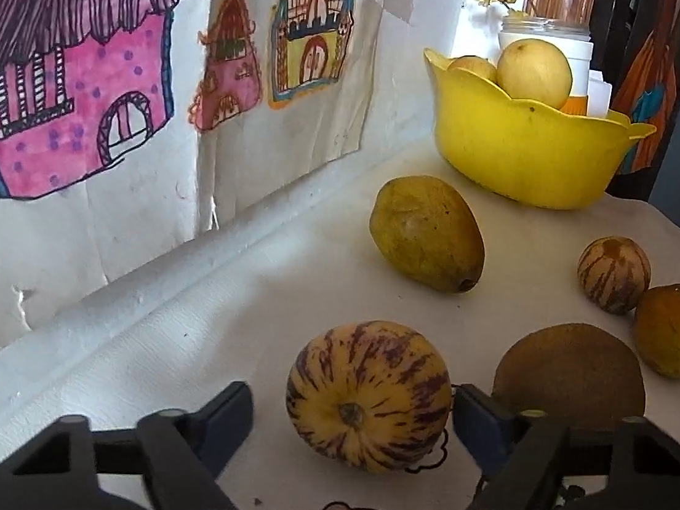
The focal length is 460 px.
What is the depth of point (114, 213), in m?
0.14
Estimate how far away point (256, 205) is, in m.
0.24
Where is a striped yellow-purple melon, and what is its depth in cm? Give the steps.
Pixel: (369, 397)
Edge pixels: (291, 369), (447, 417)
Apparent size = sqrt((447 - 291)^2 + (417 - 369)^2) = 163 px
Physical size: about 4.9 cm
Distance from the camera = focal length * physical size / apparent size = 460 * 4.9 / 163 = 13.8 cm
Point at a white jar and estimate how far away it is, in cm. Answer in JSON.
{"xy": [551, 39], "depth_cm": 28.9}
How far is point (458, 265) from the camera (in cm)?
22.7
